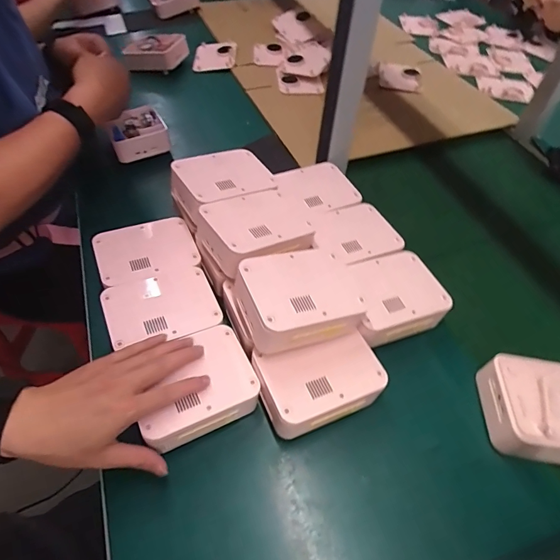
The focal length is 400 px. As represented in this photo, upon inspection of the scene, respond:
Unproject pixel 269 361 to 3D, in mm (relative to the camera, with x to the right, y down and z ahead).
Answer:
(-12, 88, 436)

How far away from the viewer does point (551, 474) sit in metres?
0.419

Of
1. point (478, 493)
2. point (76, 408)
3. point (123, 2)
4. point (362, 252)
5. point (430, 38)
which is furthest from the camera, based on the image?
point (123, 2)

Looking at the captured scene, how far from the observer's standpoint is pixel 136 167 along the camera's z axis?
0.724 metres

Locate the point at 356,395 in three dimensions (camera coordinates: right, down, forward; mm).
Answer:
(79, 120, 423)

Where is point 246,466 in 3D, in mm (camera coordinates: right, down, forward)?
(-35, 193, 423)

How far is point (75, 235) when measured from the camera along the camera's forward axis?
0.706 meters

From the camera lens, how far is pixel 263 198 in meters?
0.533

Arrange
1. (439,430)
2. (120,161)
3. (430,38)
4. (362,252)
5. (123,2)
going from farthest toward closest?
1. (123,2)
2. (430,38)
3. (120,161)
4. (362,252)
5. (439,430)

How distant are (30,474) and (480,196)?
907mm

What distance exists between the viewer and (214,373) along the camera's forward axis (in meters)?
0.433

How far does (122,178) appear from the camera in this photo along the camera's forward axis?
2.331 ft

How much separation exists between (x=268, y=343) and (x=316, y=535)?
187 millimetres

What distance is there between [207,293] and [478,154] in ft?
2.028

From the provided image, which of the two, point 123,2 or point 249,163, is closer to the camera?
point 249,163

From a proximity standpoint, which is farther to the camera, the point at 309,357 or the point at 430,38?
the point at 430,38

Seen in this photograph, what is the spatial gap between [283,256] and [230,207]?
106 mm

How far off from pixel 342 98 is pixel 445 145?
317 mm

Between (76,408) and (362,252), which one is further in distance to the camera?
(362,252)

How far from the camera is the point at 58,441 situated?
0.339 meters

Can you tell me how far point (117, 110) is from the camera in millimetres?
588

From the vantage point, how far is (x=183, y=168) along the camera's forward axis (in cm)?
54.7

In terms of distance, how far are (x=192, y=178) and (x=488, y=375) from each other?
436 mm
